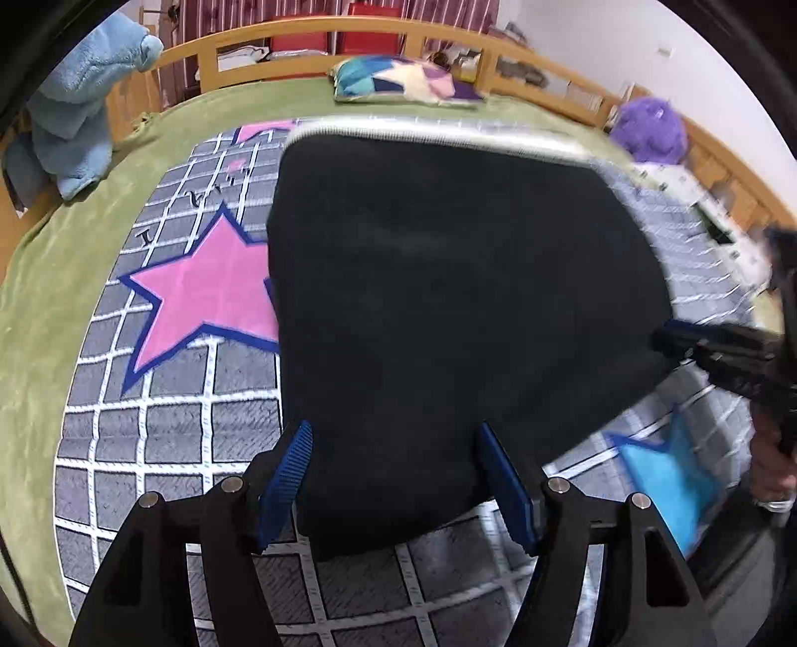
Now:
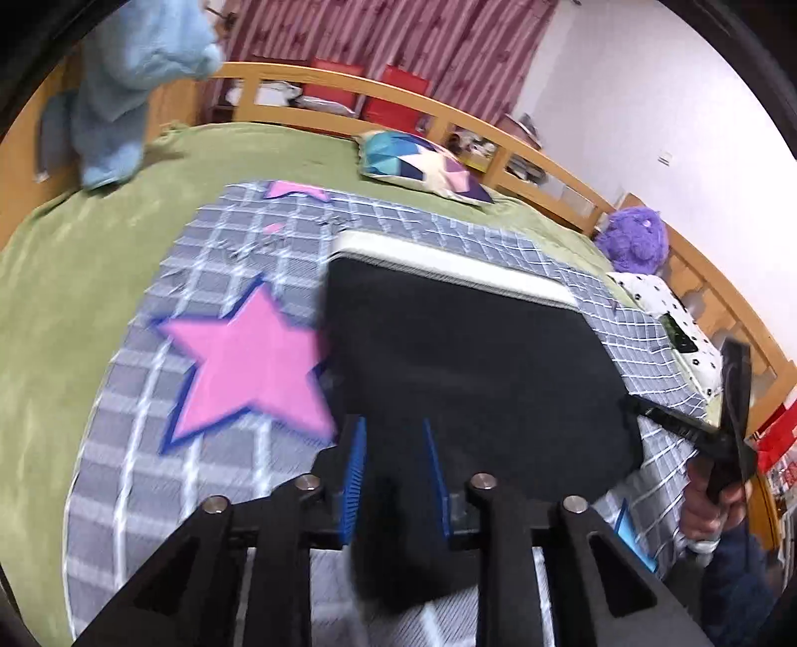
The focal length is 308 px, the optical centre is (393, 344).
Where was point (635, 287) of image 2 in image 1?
[660, 178]
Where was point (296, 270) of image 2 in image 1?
[257, 192]
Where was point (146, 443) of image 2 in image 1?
[113, 380]
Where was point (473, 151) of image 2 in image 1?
[463, 64]
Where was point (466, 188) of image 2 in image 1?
[452, 91]
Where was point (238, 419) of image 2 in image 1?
[194, 337]
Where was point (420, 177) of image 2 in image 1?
[399, 90]
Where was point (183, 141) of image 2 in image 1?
[155, 127]
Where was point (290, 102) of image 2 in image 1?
[259, 62]
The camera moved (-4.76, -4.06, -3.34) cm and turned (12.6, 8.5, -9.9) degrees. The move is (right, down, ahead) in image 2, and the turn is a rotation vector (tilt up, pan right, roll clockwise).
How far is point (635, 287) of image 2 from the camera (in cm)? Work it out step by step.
In image 1: (660, 178)
Lens distortion: too large to triangulate
Depth by eye ≈ 91.3 cm
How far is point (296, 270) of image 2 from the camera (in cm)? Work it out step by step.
In image 1: (257, 192)
Lens distortion: too large to triangulate
Depth by eye ≈ 29.1 cm
